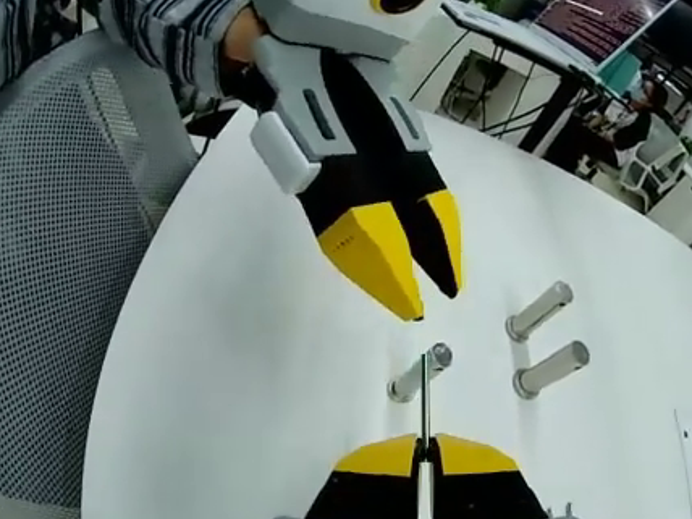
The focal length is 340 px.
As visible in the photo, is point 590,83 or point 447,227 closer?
point 447,227

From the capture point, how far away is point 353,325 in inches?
9.10

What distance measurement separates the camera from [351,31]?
127 mm

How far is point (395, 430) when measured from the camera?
0.190 metres

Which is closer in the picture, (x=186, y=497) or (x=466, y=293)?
(x=186, y=497)

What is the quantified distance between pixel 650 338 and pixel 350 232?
440 millimetres

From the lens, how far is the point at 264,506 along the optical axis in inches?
5.77

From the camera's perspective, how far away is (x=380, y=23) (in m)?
0.126

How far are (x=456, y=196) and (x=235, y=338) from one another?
0.268 metres

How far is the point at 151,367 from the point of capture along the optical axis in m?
0.180

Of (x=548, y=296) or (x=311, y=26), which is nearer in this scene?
(x=311, y=26)

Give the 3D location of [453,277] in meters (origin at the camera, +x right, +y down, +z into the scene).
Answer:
(0.047, 0.008, 0.144)

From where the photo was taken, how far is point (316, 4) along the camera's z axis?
0.105 metres

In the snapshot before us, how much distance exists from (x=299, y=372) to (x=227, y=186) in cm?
17.4

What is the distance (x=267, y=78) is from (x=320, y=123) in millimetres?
29

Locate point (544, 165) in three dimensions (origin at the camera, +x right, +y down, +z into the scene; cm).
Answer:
(32.1, -16.4, 48.8)

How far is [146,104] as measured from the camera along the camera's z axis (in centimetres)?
23.9

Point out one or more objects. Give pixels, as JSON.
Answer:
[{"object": "cotter pin", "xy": [426, 398]}]
